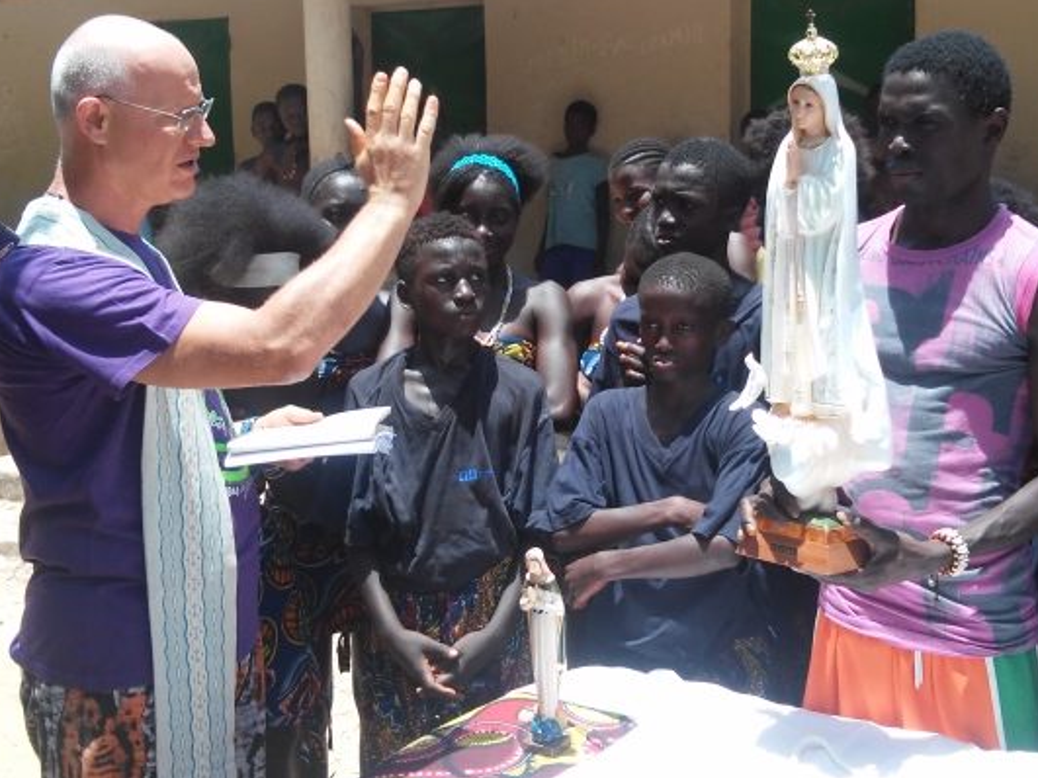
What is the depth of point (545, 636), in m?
2.166
